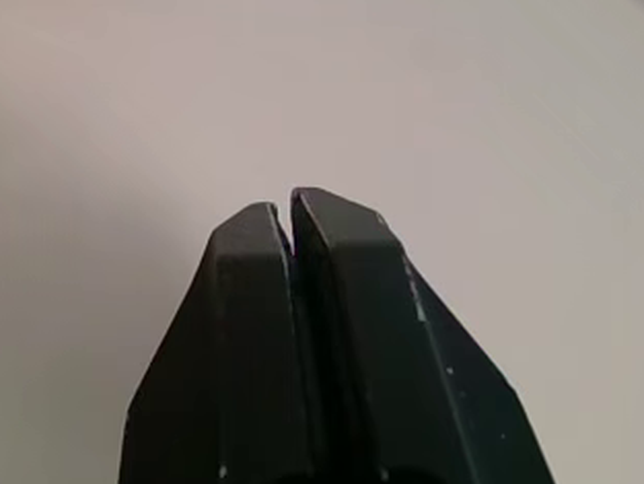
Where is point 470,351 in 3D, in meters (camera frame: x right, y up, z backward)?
(0.012, -0.009, -0.070)

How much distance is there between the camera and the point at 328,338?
0.233 feet

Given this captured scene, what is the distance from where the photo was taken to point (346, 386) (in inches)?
2.58

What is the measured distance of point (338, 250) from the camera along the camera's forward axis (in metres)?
0.075

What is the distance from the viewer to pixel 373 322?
0.226 feet

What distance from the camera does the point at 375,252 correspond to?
7.6cm

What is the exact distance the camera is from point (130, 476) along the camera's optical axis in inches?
2.43

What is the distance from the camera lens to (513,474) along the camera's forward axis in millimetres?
64

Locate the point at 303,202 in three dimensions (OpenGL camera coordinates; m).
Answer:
(-0.002, 0.004, -0.086)

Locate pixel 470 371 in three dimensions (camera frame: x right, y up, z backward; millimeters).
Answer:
(12, -10, -69)

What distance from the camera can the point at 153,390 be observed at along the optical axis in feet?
0.219

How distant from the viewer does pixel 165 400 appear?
0.065 metres
